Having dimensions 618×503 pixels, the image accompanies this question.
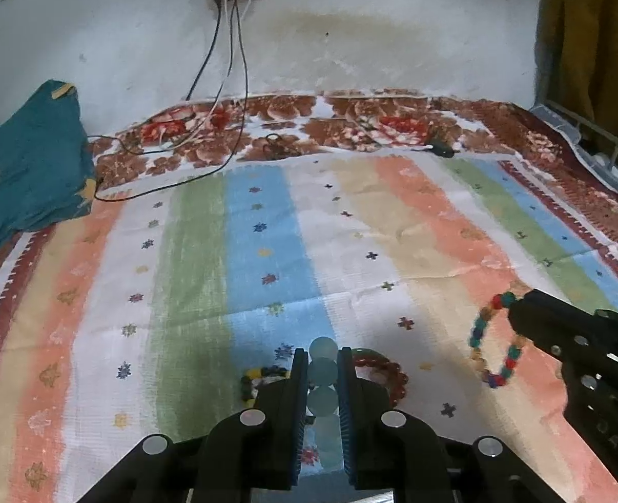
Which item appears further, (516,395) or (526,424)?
(516,395)

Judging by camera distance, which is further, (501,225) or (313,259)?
(501,225)

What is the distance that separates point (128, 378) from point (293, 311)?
0.682 feet

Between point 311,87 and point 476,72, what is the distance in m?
0.621

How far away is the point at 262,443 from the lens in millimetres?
68

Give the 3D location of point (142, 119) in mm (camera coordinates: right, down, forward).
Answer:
(-510, -415, 814)

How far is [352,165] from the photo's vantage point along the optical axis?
0.668 m

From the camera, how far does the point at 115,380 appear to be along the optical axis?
0.281 meters

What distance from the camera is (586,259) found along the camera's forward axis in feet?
1.455

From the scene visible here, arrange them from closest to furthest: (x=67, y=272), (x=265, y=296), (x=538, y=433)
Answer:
(x=538, y=433) < (x=265, y=296) < (x=67, y=272)

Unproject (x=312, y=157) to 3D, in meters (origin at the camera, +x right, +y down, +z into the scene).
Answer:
(0.008, -0.214, 0.697)

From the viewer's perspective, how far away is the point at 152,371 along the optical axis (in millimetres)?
294

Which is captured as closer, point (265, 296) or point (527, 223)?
point (265, 296)

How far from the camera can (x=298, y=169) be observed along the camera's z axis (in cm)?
65.4

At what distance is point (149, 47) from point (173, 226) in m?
0.638

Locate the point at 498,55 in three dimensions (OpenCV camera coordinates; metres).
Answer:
(0.696, -0.764, 0.860)

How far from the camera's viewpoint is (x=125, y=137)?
0.770 m

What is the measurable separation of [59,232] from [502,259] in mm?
835

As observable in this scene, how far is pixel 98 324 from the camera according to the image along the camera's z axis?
338 mm

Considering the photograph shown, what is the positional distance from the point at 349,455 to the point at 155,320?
1.147ft

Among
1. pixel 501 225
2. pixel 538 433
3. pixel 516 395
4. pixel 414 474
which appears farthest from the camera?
pixel 501 225

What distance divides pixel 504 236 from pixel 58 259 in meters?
0.808

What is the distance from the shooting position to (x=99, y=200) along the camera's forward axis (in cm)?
59.0
